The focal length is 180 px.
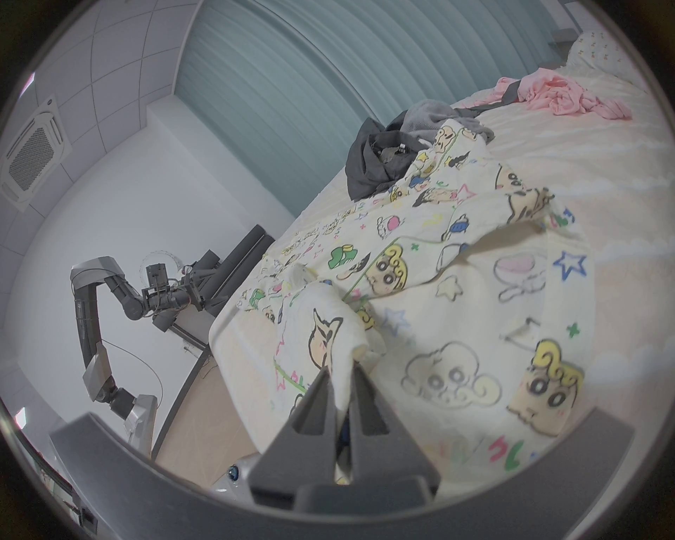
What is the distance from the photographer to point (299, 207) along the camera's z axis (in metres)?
2.355

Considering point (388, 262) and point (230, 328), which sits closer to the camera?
point (388, 262)

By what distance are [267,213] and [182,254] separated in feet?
3.927

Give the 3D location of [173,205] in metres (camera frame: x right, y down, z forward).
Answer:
(-1.943, -0.771, 1.634)

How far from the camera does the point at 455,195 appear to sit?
190mm

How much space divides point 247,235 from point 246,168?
0.929m

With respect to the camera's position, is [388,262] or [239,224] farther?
[239,224]

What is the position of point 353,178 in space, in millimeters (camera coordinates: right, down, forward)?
(40, -221, 408)

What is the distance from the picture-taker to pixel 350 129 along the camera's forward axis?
1.319 meters

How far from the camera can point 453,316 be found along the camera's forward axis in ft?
0.327

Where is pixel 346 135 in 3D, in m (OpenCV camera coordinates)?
(0.087, -1.190, 1.378)

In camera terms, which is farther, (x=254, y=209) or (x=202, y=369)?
(x=254, y=209)

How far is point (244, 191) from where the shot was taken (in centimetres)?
208.7

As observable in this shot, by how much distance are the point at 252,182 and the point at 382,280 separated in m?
2.563

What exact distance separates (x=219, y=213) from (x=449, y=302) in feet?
8.256

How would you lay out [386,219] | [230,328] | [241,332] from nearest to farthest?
[386,219] < [241,332] < [230,328]

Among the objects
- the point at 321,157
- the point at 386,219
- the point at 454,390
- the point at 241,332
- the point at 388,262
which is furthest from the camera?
the point at 321,157

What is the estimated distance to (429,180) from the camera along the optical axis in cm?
24.6

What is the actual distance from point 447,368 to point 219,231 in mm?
2475

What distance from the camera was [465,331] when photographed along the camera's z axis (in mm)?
88

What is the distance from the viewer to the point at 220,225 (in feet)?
6.497

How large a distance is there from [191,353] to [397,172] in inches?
101.43

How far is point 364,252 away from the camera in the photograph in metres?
0.247
